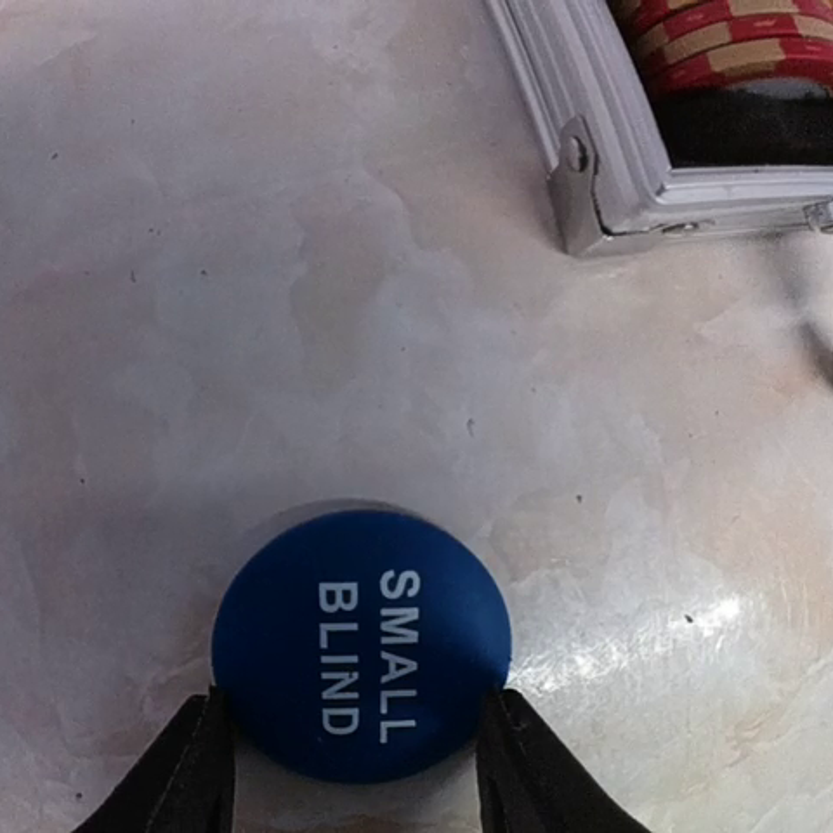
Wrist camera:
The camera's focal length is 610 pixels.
Q: Is the round blue button less than 4 cm away from the gripper tips or not?
A) No B) Yes
A: B
